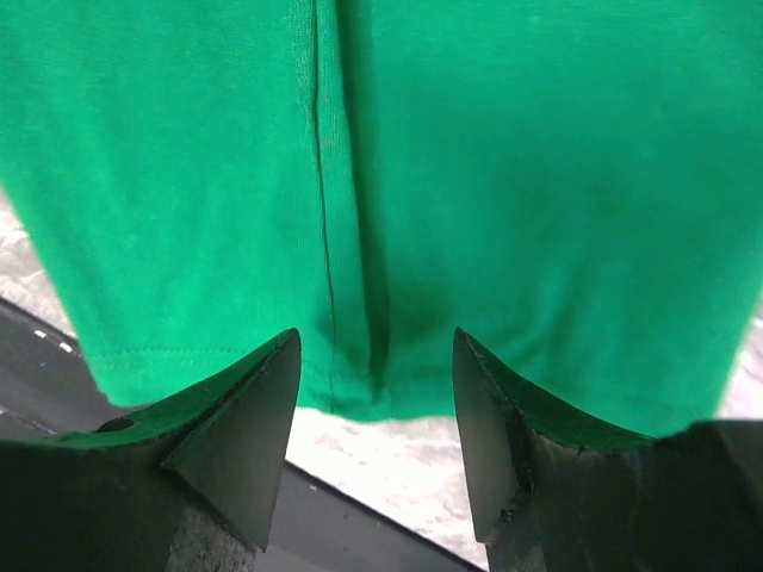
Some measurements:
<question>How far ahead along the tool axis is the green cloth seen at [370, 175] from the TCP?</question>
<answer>Roughly 0.031 m ahead of the tips.</answer>
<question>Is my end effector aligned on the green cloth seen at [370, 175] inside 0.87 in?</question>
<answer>no</answer>
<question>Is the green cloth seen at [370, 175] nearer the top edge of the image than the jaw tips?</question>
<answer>Yes.</answer>
